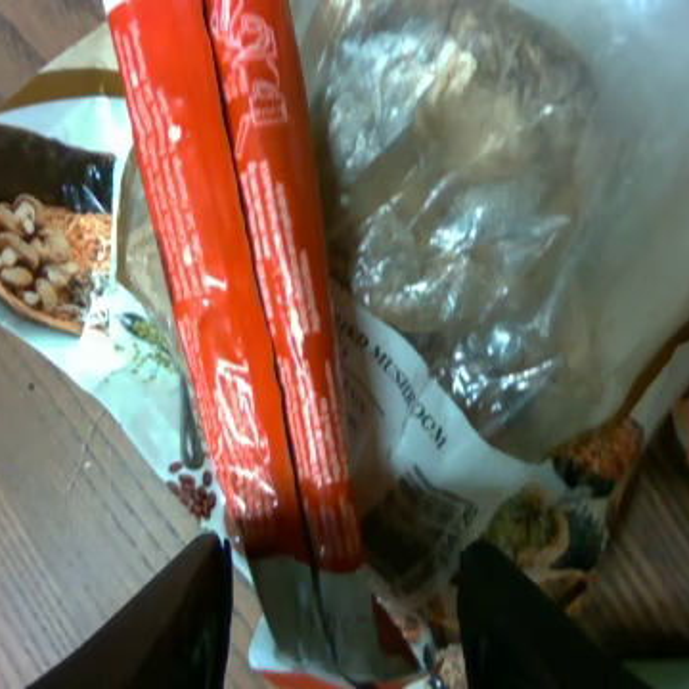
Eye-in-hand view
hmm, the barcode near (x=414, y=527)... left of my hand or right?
Right.
